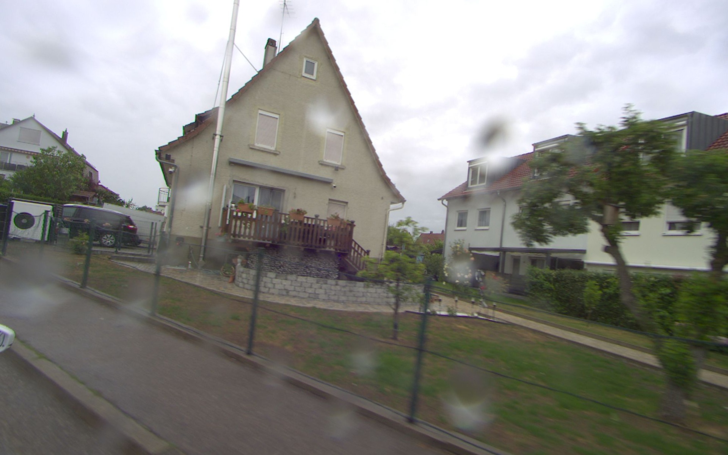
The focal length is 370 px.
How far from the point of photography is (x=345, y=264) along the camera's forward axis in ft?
45.9

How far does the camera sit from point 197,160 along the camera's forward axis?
42.9 ft

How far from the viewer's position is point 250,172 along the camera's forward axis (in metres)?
13.8

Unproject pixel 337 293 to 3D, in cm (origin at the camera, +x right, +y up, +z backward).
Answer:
(-73, -140, -976)

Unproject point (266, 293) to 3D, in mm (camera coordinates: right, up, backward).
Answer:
(-2562, -1374, -9636)

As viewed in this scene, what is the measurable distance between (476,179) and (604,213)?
20.7m

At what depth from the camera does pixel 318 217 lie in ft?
49.4

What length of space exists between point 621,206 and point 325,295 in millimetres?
6739

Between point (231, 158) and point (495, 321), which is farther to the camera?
point (231, 158)

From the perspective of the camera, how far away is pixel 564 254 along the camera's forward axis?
1647cm

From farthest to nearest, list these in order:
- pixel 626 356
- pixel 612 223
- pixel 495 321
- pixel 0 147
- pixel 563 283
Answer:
1. pixel 0 147
2. pixel 563 283
3. pixel 495 321
4. pixel 626 356
5. pixel 612 223

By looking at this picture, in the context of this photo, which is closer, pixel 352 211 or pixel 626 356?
pixel 626 356

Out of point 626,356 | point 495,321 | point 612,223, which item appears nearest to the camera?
point 612,223

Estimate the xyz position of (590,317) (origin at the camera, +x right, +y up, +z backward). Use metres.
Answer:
(7.92, -2.71, -13.19)

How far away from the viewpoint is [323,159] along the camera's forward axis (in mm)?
15104

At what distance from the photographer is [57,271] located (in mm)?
8022

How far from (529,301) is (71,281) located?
15366mm

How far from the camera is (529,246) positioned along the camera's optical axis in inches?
222

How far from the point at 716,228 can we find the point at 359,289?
7.32 meters

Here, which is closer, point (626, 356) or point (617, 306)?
point (626, 356)

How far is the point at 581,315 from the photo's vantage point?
13381 mm

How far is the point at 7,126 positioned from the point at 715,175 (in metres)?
59.9

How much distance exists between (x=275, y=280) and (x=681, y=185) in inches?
322
